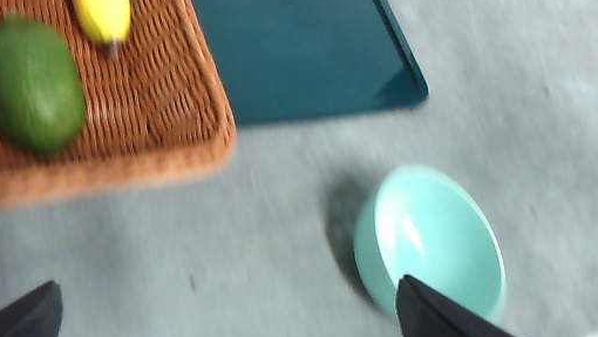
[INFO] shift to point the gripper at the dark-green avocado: left 11 centimeters; up 1 centimeter
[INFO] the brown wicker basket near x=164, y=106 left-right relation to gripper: left
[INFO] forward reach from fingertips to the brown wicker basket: 25 centimeters
